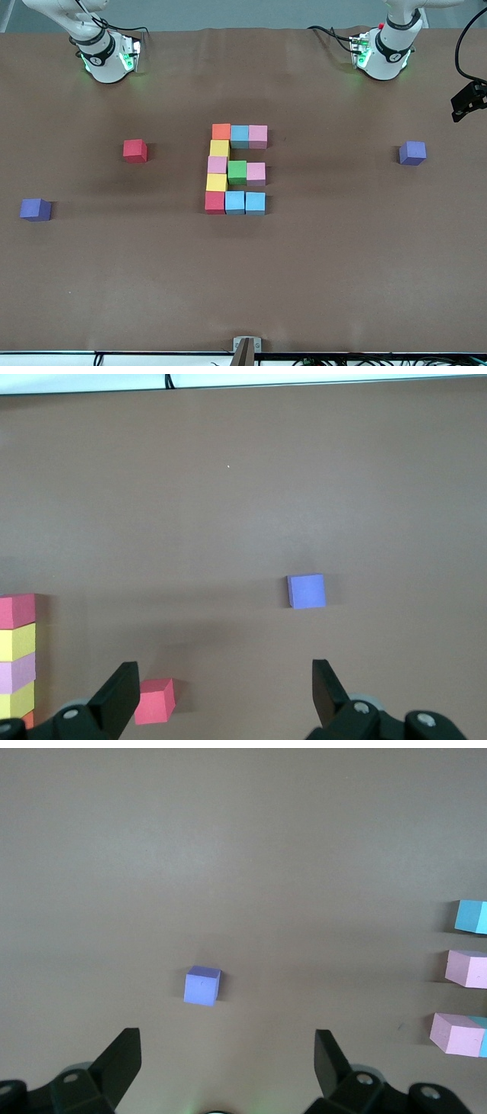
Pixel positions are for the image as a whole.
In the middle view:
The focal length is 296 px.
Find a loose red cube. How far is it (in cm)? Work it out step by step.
Location: (154, 700)
Edges: (156, 679), (156, 723)
Span in the image = 723 - 679 = 44 px
Physical span ≈ 8.1 cm
Distance = focal length * physical span / span in the image = 296 * 8.1 / 44 = 54.5 cm
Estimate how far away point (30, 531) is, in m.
0.610
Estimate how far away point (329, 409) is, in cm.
59.9
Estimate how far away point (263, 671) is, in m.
0.607
